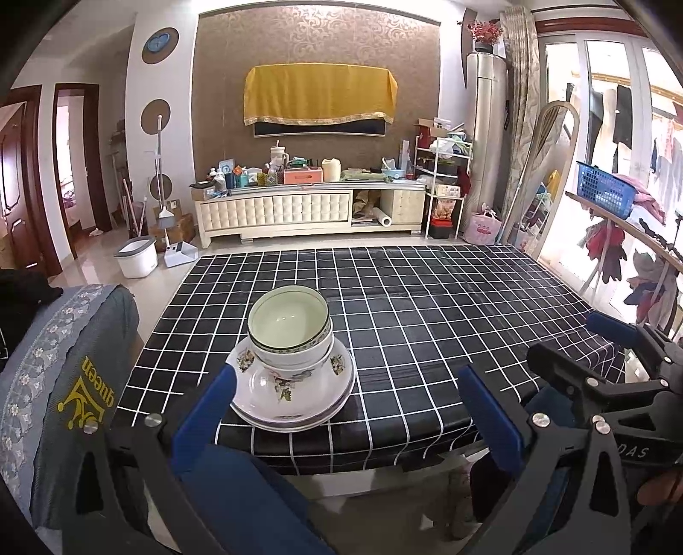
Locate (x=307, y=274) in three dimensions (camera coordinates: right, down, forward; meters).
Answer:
(-0.094, -0.029, 0.647)

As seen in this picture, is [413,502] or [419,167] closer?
[413,502]

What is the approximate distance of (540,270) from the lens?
72.9 centimetres

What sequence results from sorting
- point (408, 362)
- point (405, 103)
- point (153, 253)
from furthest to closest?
point (405, 103) → point (153, 253) → point (408, 362)

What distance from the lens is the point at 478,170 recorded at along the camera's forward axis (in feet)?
5.985

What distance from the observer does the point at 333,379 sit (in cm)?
34.8

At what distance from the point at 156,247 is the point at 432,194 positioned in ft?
7.097

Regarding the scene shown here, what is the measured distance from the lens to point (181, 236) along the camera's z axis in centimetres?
169.6

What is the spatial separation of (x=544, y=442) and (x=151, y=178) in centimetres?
256.9

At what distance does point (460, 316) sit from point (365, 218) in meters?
1.648

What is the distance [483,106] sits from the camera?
1537 mm

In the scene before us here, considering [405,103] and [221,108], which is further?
[405,103]

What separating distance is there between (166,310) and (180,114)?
1.989 m

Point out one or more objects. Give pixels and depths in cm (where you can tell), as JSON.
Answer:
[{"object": "black checked table", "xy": [427, 320], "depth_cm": 50.8}, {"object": "drying rack", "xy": [607, 245]}, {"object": "white bucket", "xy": [137, 256], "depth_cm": 130.0}, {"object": "shelf rack", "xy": [444, 188], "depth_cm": 184.4}, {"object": "white TV cabinet", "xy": [307, 209], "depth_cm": 182.4}]

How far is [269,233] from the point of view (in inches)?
72.85

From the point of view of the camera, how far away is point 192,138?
5.354 ft

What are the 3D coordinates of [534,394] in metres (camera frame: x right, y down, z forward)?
(0.325, 0.185, 0.334)

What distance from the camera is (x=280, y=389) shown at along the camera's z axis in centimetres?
33.3
